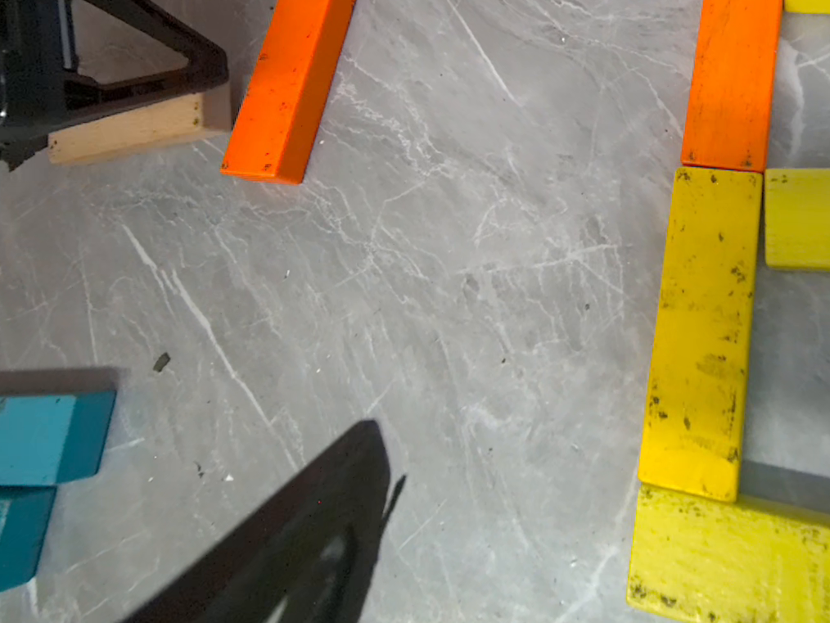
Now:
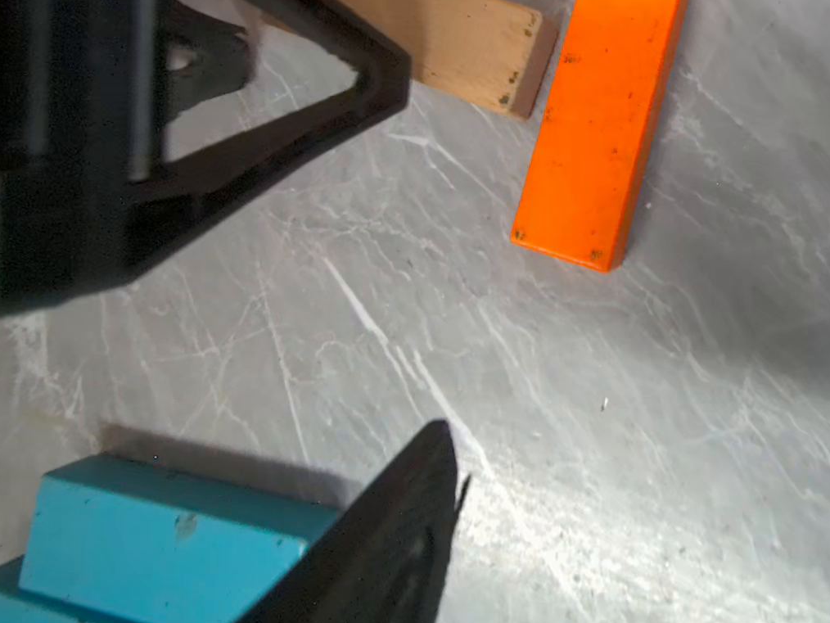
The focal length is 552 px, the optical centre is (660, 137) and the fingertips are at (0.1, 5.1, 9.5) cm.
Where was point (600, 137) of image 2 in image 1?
[276, 98]
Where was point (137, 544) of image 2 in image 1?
out of view
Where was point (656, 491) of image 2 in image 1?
[314, 323]
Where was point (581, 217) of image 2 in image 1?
[261, 146]
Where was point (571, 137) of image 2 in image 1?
[260, 101]
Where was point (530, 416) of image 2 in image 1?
[240, 294]
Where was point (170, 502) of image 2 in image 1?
out of view
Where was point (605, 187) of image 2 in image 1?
[276, 126]
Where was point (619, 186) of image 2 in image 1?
[284, 123]
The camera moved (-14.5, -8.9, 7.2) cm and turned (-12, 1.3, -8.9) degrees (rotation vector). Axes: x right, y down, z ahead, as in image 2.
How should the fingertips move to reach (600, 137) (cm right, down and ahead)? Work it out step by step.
Same point in image 1: (276, 98)
Lens distortion: small
Corrected for the turn = (276, 98) rotated by (12, -1.3, 8.9) degrees = (258, -88)
Shift in x = 258 - 600 = -342 px
Pixels from centre = 258 - 660 = -402 px
Depth = (focal length * move right - pixels from centre * move ahead) / shift = (552 * (-14.5) - (-402) * 7.2) / (-342) = (-8004 - (-2894.4)) / (-342) = -5109.6 / (-342) = 14.9 cm
Right of the camera = (x - centre x) * depth / focal length = (600 - 660) * 14.9 / 552 = -1.6 cm
Down from the camera = (y - centre y) * depth / focal length = (137 - 137) * 14.9 / 552 = 0.0 cm
From the fingertips = (right, down, depth) - fingertips = (-1.6, 0.0, 14.9) - (0.1, 5.1, 9.5) = (-1.7, -5.1, 5.4) cm
Between the fingers? no
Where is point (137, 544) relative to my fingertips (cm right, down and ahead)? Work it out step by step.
Same point in image 1: out of view, so can't triangulate
Estimated depth ~ 15.5 cm
Right of the camera ~ -14.7 cm
Down from the camera ~ 10.7 cm
From the fingertips = (right, down, depth) - fingertips = (-14.7, 10.7, 15.5) - (0.1, 5.1, 9.5) = (-14.8, 5.6, 6.0) cm
Between the fingers? no
